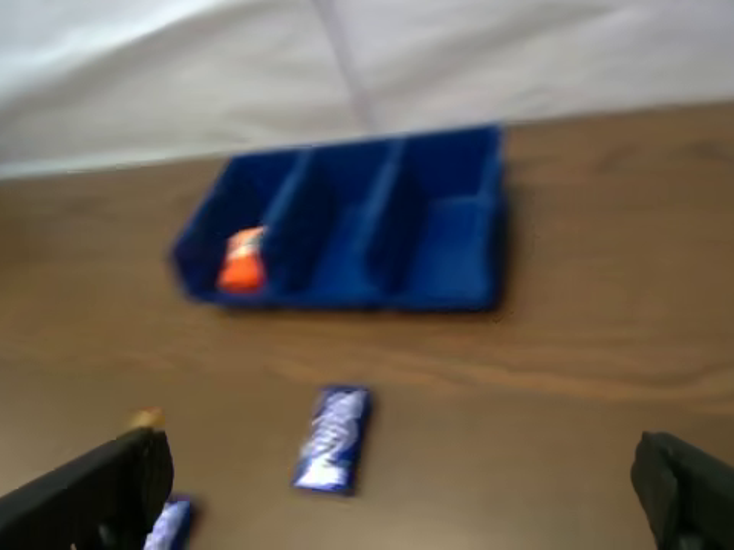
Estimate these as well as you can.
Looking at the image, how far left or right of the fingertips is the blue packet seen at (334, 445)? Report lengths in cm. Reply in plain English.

Maybe 5.4 centimeters to the left.

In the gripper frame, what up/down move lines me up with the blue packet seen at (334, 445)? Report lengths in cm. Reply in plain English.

It's 19.2 centimeters down.

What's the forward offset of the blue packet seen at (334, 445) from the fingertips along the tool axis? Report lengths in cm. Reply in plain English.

Something like 17.7 centimeters.

